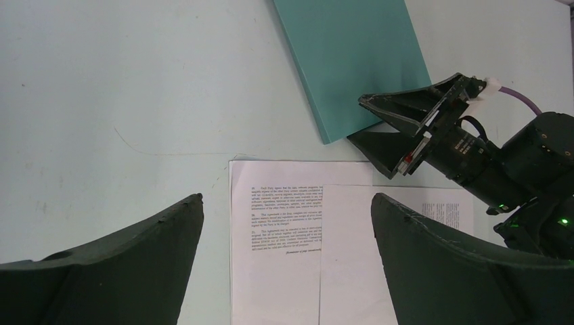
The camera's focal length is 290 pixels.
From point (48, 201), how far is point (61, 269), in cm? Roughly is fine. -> The distance is about 32cm.
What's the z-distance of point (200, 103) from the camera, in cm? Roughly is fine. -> That's 36cm.
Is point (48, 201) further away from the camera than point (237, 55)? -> No.
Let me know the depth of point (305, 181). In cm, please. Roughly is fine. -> 40cm from the camera.
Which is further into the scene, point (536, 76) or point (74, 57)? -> Point (536, 76), by depth.
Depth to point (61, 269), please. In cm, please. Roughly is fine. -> 6cm, roughly.
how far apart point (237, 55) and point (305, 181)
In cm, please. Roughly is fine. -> 19cm
